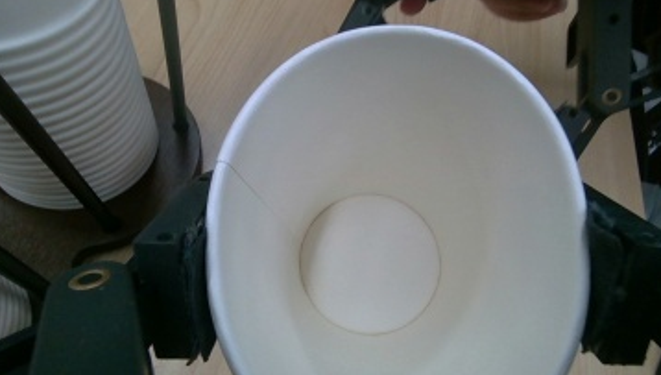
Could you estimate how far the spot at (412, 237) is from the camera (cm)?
Its depth is about 12 centimetres.

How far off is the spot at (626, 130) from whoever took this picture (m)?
I'd estimate 0.31 metres.

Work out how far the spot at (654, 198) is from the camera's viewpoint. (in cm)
Maybe 32 centimetres.

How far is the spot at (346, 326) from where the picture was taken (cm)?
12 centimetres or so.

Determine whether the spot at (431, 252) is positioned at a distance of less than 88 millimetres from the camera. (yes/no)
no

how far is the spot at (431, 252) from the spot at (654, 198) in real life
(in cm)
I'd say 31 centimetres.

